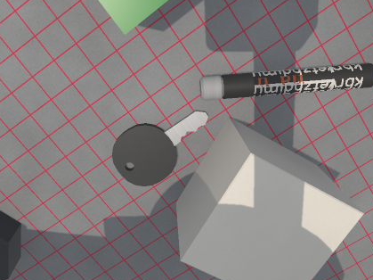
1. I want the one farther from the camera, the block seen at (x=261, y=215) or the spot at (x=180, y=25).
spot at (x=180, y=25)
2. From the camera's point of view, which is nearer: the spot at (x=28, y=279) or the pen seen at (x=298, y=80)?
pen seen at (x=298, y=80)
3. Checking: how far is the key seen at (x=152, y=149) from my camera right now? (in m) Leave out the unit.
0.175
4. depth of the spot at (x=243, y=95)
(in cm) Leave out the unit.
16.5
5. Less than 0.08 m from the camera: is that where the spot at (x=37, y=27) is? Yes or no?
no
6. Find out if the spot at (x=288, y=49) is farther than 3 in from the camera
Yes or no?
yes
